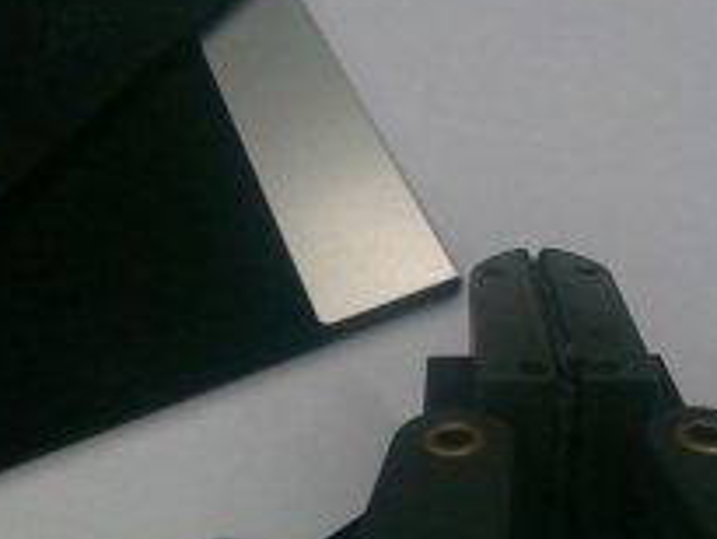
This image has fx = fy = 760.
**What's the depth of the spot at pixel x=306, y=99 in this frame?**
18.1 cm

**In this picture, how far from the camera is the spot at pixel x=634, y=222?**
15.7 cm

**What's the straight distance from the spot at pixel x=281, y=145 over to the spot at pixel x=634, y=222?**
8.0 cm

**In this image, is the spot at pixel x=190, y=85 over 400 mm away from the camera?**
no

